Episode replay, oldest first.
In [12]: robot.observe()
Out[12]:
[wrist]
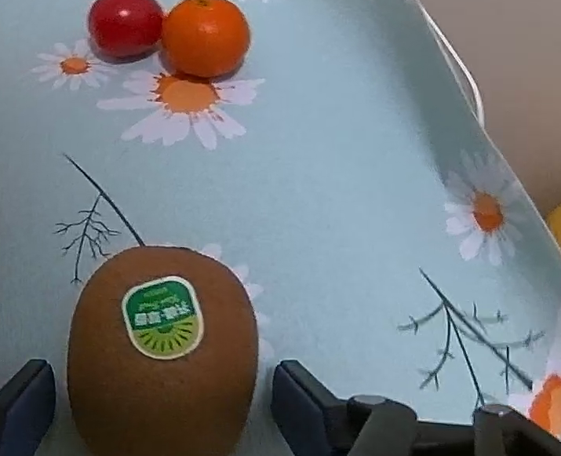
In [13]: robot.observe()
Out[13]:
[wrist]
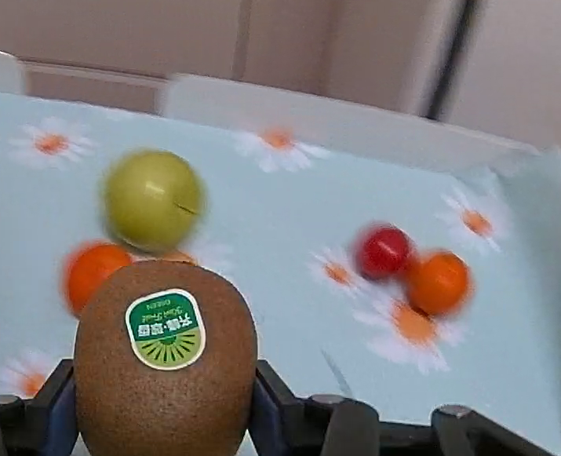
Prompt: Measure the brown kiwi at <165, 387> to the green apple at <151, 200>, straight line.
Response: About 7.3 inches

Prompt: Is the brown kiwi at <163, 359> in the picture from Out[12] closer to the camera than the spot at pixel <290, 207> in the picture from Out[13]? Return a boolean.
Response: True

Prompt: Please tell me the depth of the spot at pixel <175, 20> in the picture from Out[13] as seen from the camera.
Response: About 49.9 inches

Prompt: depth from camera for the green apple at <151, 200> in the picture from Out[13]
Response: About 11.4 inches

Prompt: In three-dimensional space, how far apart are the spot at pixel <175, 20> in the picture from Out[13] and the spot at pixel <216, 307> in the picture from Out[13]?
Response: About 49.6 inches

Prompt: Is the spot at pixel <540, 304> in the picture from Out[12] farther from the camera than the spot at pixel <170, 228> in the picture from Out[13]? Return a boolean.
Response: False

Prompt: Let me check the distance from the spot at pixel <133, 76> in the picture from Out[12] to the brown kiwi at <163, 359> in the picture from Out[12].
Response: About 6.2 inches

